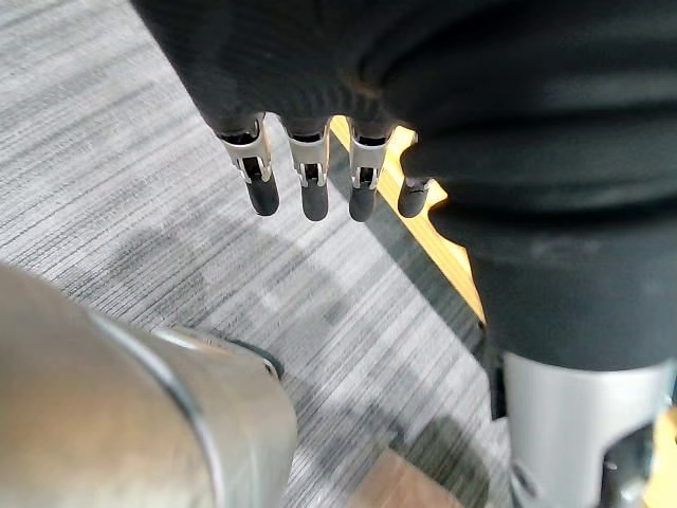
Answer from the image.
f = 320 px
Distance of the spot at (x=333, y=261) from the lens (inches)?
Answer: The depth is 22.2 inches.
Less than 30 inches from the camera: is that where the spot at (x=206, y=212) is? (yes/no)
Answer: yes
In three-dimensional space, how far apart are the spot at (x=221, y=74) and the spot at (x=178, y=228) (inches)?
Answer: It's about 18.9 inches.
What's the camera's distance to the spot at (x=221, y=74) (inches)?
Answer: Close to 3.0 inches.
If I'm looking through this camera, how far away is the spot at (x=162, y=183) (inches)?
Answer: I'd estimate 19.6 inches.
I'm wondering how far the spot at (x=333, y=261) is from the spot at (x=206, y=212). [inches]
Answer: approx 8.8 inches
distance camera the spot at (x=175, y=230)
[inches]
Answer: Close to 19.5 inches.
